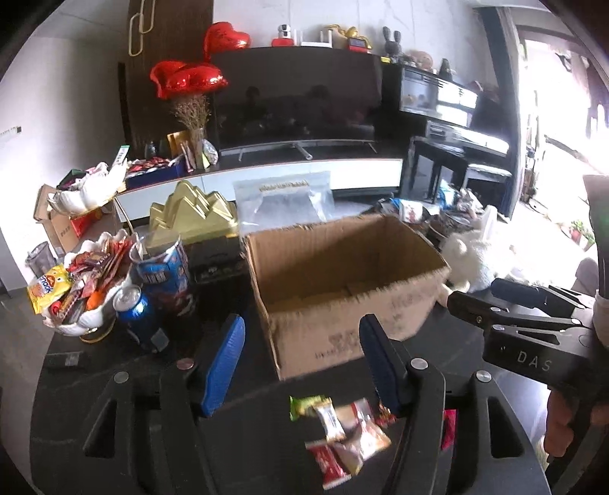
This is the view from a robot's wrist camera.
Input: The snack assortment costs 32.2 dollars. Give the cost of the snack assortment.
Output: The snack assortment costs 32.2 dollars.
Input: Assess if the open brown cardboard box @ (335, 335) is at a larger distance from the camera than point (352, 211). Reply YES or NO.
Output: NO
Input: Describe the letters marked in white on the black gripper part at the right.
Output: It is marked with the white letters "DAS".
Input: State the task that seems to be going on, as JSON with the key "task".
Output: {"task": "picking up wrapped snacks from the table, possibly to put them in the cardboard box"}
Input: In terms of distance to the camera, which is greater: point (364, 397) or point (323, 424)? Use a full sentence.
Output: Between point (364, 397) and point (323, 424), the more distant from the lens is point (364, 397).
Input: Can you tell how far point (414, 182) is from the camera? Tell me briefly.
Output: The scene depth at point (414, 182) is 78.8 inches.
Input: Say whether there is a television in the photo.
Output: Yes, there is a television in the background.
